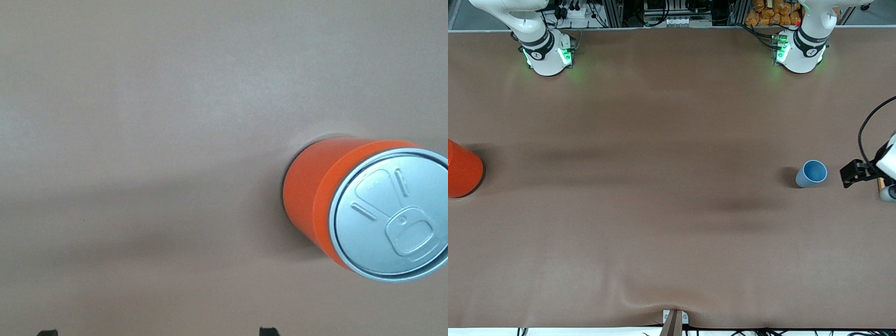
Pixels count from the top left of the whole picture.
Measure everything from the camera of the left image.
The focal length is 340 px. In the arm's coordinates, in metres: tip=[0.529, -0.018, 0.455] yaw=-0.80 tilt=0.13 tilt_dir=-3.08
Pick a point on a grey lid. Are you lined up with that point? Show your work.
Grey lid: at (364, 214)
Where the gripper would land: (194, 189)
Error right in the picture ≈ 0.206 m
Error up in the picture ≈ 0.002 m
Picture right, in the arm's axes = (cos(yaw), sin(yaw)) = (cos(-0.80), sin(-0.80)) = (0.697, -0.717)
Picture up, in the arm's axes = (-sin(yaw), cos(yaw)) = (0.717, 0.697)
Move = error right · picture right + error up · picture up = 0.206 · (0.697, -0.717) + 0.002 · (0.717, 0.697) = (0.145, -0.146) m
Target = tip + move = (0.529, -0.018) + (0.145, -0.146) = (0.674, -0.164) m
Length of the move = √(0.145² + (-0.146)²) = 0.206 m
Lined up (within 0.02 m)? 0.206 ≥ 0.02, so no
